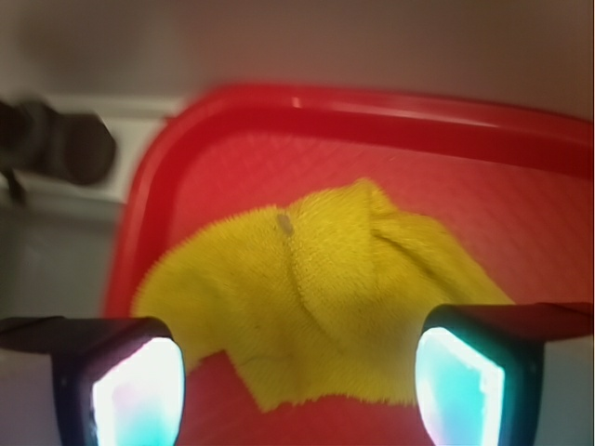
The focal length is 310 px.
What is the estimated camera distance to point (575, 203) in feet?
0.383

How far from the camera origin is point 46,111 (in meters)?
0.128

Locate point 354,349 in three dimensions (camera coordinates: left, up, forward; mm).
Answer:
(-28, -48, 119)

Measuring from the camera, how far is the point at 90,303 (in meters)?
0.158

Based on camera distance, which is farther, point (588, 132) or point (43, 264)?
point (43, 264)

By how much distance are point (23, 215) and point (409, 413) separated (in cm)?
22.8

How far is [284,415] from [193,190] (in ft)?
0.365

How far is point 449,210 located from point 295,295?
0.242 ft

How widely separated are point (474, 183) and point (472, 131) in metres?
0.021

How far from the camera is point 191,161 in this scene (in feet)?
0.488

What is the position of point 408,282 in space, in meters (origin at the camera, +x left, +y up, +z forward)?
(-0.048, -0.021, 0.117)

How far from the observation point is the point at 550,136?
0.370ft

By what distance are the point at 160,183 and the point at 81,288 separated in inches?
3.02

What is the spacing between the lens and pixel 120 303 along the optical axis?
0.436ft

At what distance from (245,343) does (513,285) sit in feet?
0.369

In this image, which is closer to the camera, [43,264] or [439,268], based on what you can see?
[439,268]

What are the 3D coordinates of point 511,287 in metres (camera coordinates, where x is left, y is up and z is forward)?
(-0.094, -0.025, 0.120)

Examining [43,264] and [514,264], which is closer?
[514,264]

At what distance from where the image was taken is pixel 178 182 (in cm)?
14.8

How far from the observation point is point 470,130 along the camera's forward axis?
0.120 meters

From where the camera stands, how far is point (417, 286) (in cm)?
11.7
